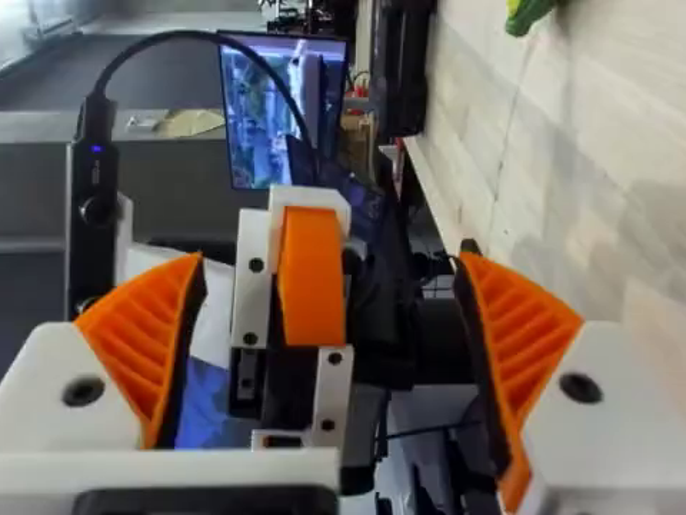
depth of the spot at (659, 368)
A rough figure will do.
Relative to the camera, the spot at (659, 368) sits at a depth of 0.23 m.
The white holder at pixel (257, 306) from the spot at (45, 67), distance? A rough figure will do.
The straight-line distance between the white holder at pixel (257, 306) and the spot at (45, 67) is 4.21 m.
How far is the white holder at pixel (257, 306) from where the picture was taken? A rough figure will do.
The white holder at pixel (257, 306) sits 0.27 m from the camera.
what is distance of the spot at (363, 379) to the camera
A rough figure will do.
From the lens, the spot at (363, 379) is about 0.39 m away.
I need the actual distance from the spot at (566, 445) to the spot at (659, 368), not the on-screen one. A rough figure will do.
The 3D distance between the spot at (566, 445) and the spot at (659, 368) comes to 0.15 m.
